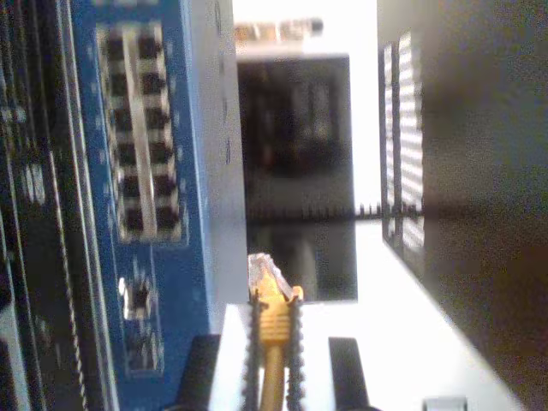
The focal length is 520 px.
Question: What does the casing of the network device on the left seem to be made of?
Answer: It seems to be made of painted metal.

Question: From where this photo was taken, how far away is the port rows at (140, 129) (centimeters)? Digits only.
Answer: 21.1

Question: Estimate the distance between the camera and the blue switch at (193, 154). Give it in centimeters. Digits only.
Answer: 21.3

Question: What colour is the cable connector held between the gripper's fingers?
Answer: It is yellow-orange.

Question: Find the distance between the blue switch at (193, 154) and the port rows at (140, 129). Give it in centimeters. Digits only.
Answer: 2.3

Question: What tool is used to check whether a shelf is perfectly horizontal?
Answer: A spirit level

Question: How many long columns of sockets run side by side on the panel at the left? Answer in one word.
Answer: Two

